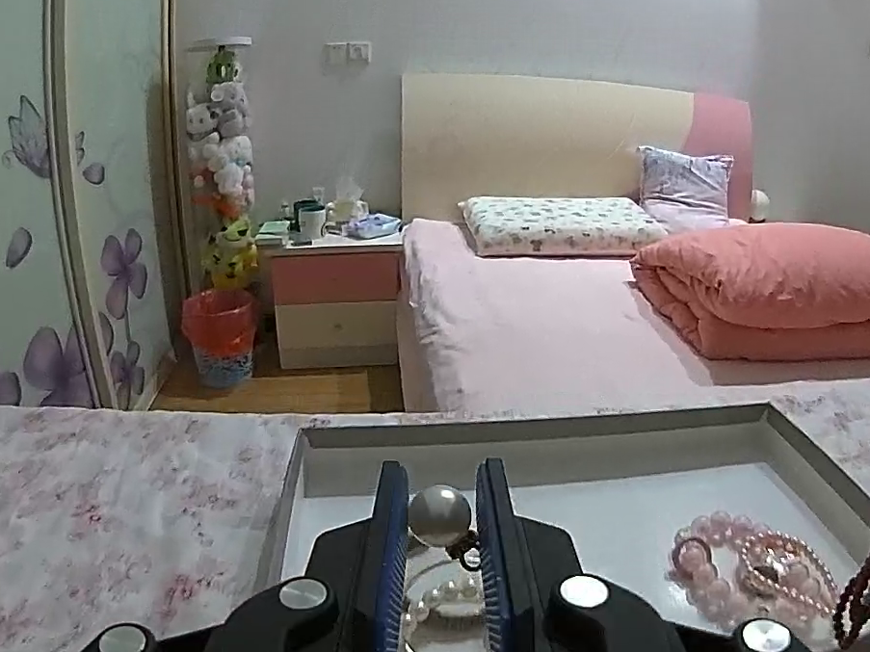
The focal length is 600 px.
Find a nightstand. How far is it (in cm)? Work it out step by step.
Location: (334, 289)
Edges: (329, 235), (337, 366)
Apparent size = √((337 − 329)² + (366 − 235)²) = 131 px
Actual size ≈ 46.4 cm
Depth = focal length × actual size ÷ apparent size = 600 × 46.4 ÷ 131 = 212.5 cm
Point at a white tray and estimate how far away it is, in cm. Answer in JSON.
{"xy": [623, 480], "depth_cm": 35.8}
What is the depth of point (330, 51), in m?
2.020
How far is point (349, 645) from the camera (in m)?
0.068
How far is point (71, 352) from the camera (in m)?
1.346
